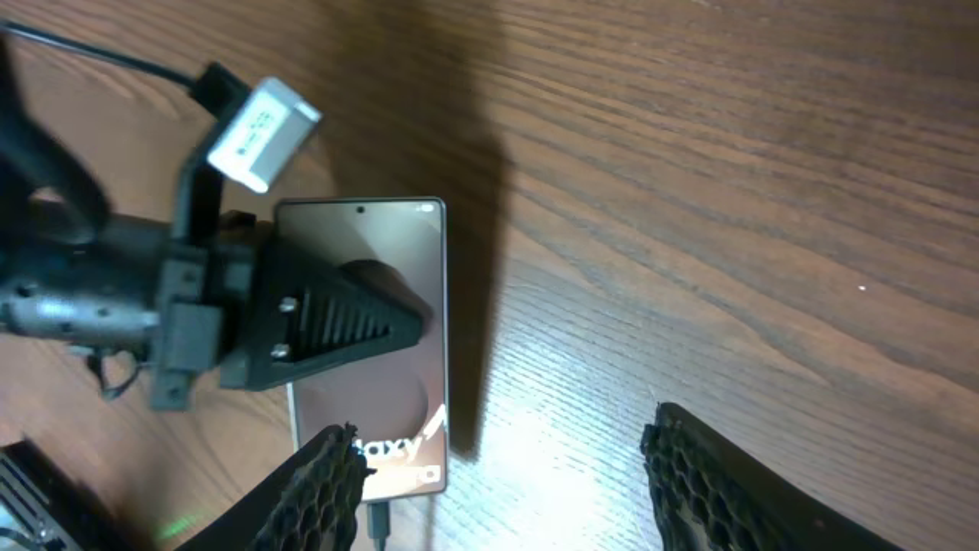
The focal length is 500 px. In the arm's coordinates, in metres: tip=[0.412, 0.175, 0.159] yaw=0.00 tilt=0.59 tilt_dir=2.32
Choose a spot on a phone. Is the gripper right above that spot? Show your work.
Phone: pixel (378, 236)
Spot straight below the gripper: (624, 342)
Offset right in the picture ≈ -0.100 m
Offset up in the picture ≈ 0.050 m
Picture right, in the arm's axes = (cos(yaw), sin(yaw)) = (cos(0.00), sin(0.00)) = (1.000, 0.000)
Picture up, in the arm's axes = (-sin(yaw), cos(yaw)) = (0.000, 1.000)
Move = offset right * picture right + offset up * picture up = -0.100 * (1.000, 0.000) + 0.050 * (0.000, 1.000) = (-0.100, 0.050) m
Goal = tip + move = (0.412, 0.175) + (-0.100, 0.050) = (0.312, 0.225) m
Length of the move = sqrt((-0.100)^2 + 0.050^2) = 0.112 m
Lined up (within 0.02 m)? 0.112 >= 0.02, so no
